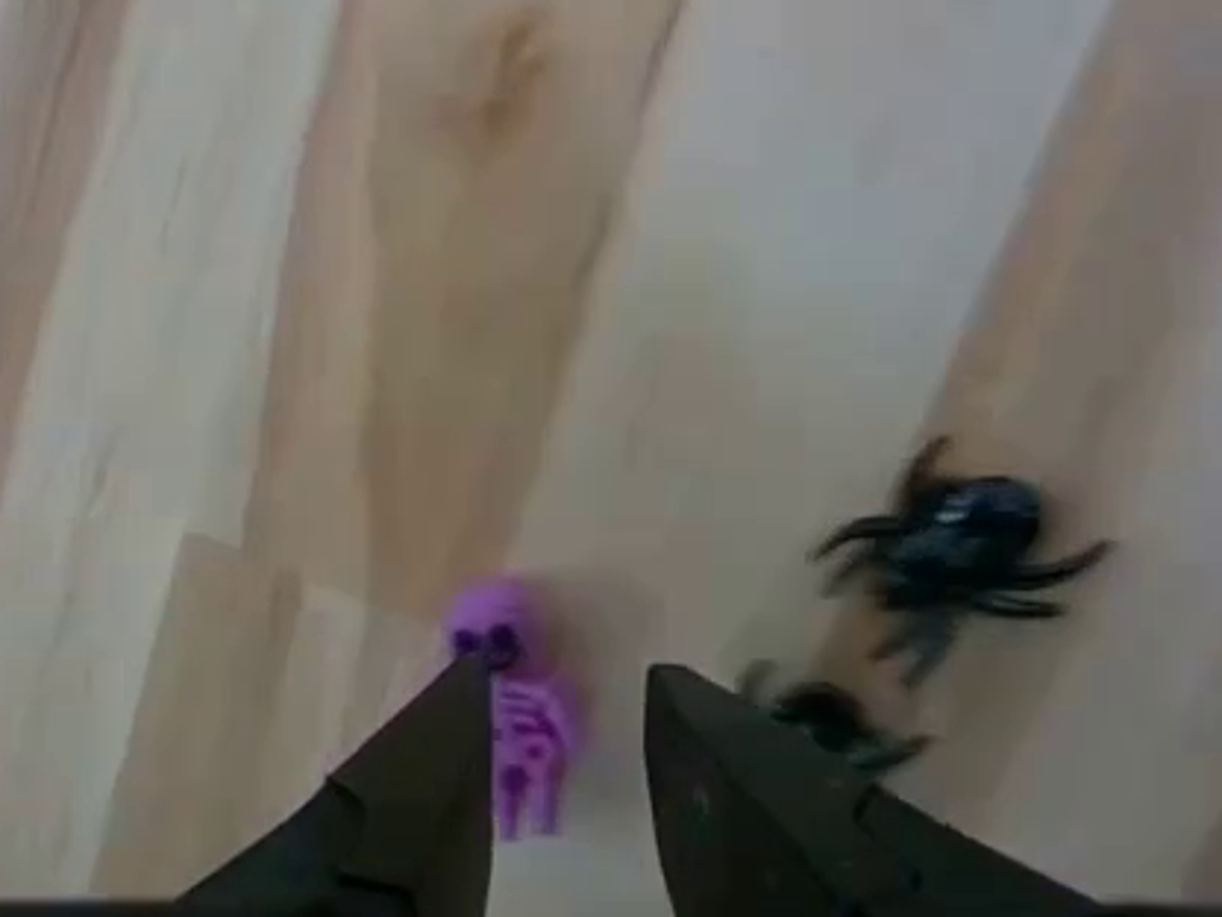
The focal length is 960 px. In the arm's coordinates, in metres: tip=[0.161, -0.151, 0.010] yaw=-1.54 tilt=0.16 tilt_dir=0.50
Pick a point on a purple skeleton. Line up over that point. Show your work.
Purple skeleton: at (518, 706)
Spot straight below the gripper: (570, 644)
Offset right in the image ~ -0.007 m
Offset up in the image ~ -0.008 m
Image right, in the arm's axes = (cos(yaw), sin(yaw)) = (cos(-1.54), sin(-1.54)) = (0.031, -1.000)
Image up, in the arm's axes = (-sin(yaw), cos(yaw)) = (1.000, 0.031)
Move = offset right * image right + offset up * image up = -0.007 * (0.031, -1.000) + (-0.008) * (1.000, 0.031) = (-0.008, 0.007) m
Goal = tip + move = (0.161, -0.151) + (-0.008, 0.007) = (0.153, -0.144) m
Distance to move = sqrt((-0.008)**2 + 0.007**2) = 0.011 m
Lined up already (within 0.02 m)? 0.011 < 0.02, so yes
